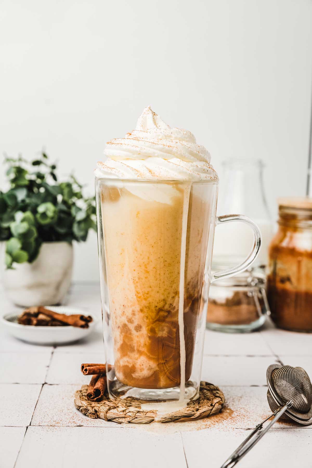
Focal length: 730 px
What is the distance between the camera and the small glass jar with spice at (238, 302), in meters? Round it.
~0.68 meters
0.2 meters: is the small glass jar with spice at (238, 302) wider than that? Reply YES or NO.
NO
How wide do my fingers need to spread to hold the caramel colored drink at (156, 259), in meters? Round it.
~0.07 meters
